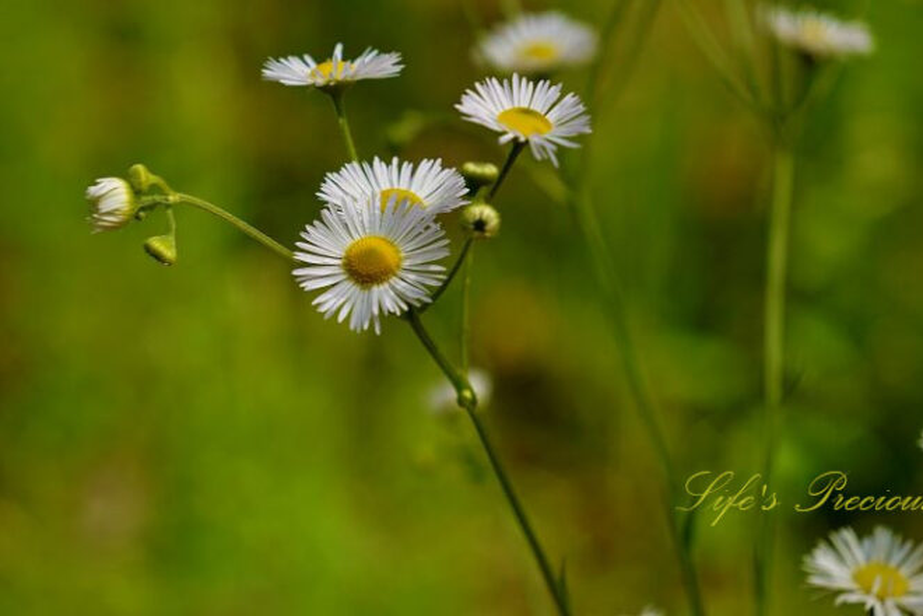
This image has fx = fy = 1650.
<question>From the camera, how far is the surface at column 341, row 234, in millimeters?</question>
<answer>approximately 173 mm</answer>
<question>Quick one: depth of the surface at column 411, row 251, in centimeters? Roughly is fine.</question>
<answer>approximately 17 cm</answer>
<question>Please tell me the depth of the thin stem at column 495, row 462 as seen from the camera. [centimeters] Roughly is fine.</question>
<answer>approximately 16 cm</answer>
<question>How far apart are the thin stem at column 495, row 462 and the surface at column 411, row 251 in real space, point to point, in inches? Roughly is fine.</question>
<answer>approximately 1 in</answer>
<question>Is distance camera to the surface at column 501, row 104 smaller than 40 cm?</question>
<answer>yep</answer>
